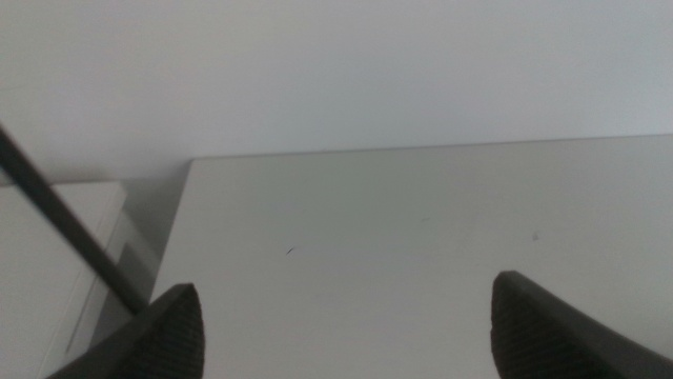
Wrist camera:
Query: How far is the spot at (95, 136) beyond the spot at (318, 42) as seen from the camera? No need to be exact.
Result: The gap is 96 mm.
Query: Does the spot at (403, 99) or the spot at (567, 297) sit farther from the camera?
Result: The spot at (403, 99) is the farther one.
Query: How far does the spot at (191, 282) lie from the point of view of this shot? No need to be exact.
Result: Its depth is about 492 mm.
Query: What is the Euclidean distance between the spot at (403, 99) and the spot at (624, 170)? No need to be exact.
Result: About 262 mm.
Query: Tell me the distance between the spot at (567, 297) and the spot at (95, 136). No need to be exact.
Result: Estimated: 560 mm.
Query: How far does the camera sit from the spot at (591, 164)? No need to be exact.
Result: 552 mm or so.
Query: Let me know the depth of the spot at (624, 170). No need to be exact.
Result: 541 mm or so.
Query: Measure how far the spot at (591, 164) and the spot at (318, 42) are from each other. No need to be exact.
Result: It comes to 341 mm.
